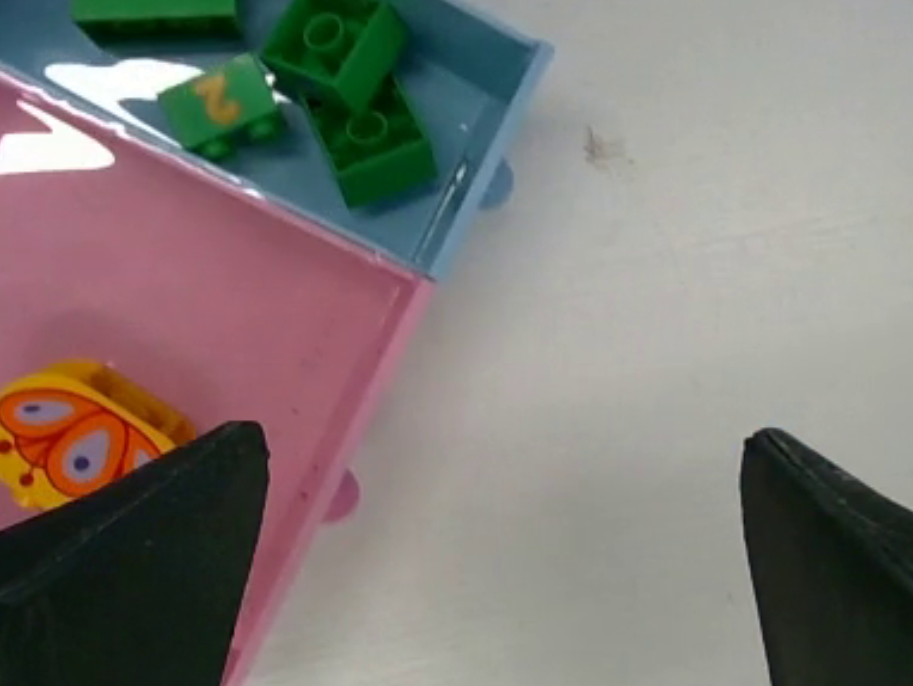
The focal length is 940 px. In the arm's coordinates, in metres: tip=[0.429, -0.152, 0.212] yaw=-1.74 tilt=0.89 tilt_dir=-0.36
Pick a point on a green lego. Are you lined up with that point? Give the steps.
Green lego: at (335, 44)
Spot straight below the gripper: (400, 382)
Error right in the picture ~ -0.023 m
Error up in the picture ~ 0.105 m
Picture right, in the arm's axes = (cos(yaw), sin(yaw)) = (cos(-1.74), sin(-1.74)) = (-0.168, -0.986)
Picture up, in the arm's axes = (-sin(yaw), cos(yaw)) = (0.986, -0.168)
Move = error right * picture right + error up * picture up = -0.023 * (-0.168, -0.986) + 0.105 * (0.986, -0.168) = (0.107, 0.005) m
New position = tip + move = (0.429, -0.152) + (0.107, 0.005) = (0.536, -0.147) m
Length of the move = sqrt(0.107**2 + 0.005**2) = 0.107 m
Lined up (within 0.02 m)? 0.107 >= 0.02, so no
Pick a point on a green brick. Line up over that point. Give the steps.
Green brick: at (378, 147)
Spot straight below the gripper: (400, 382)
Error right in the picture ~ -0.009 m
Error up in the picture ~ 0.077 m
Picture right, in the arm's axes = (cos(yaw), sin(yaw)) = (cos(-1.74), sin(-1.74)) = (-0.168, -0.986)
Picture up, in the arm's axes = (-sin(yaw), cos(yaw)) = (0.986, -0.168)
Move = error right * picture right + error up * picture up = -0.009 * (-0.168, -0.986) + 0.077 * (0.986, -0.168) = (0.077, -0.004) m
New position = tip + move = (0.429, -0.152) + (0.077, -0.004) = (0.506, -0.156) m
Length of the move = sqrt(0.077**2 + (-0.004)**2) = 0.077 m
Lined up before the move (within 0.02 m)? 0.077 >= 0.02, so no
